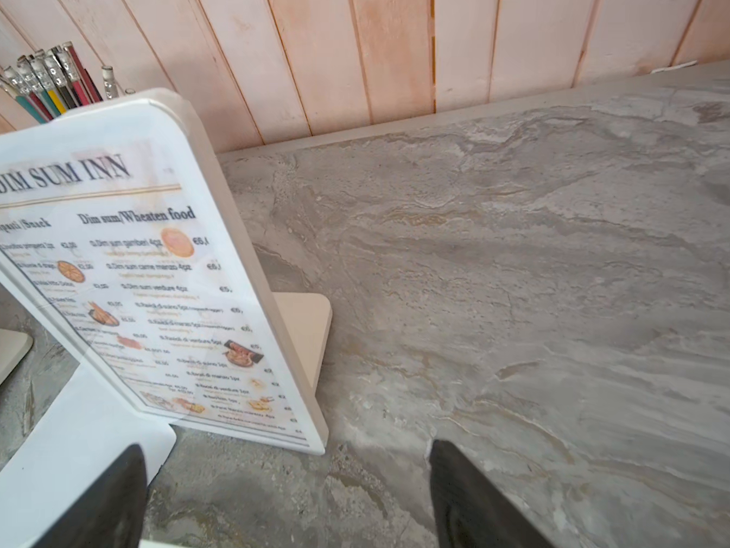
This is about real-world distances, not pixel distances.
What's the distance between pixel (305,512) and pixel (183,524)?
about 89 mm
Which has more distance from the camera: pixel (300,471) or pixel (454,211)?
pixel (454,211)
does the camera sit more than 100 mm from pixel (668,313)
yes
